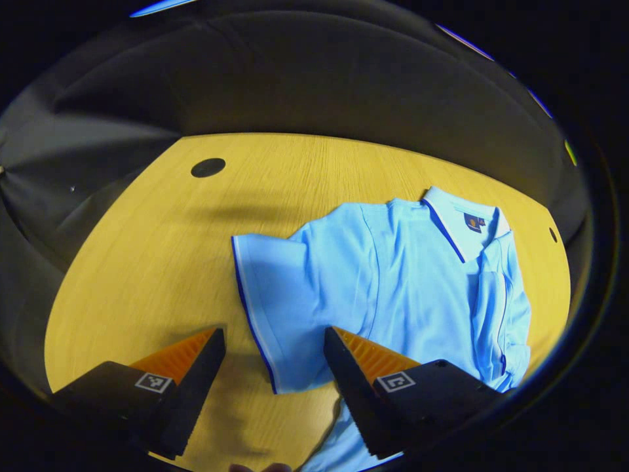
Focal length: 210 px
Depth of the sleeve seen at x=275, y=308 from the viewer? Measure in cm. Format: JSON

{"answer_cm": 14.7}

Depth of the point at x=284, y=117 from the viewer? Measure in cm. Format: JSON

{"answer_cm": 29.6}

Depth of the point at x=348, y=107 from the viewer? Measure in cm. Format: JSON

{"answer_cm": 27.1}

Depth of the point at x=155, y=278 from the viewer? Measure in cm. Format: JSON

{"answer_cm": 15.2}

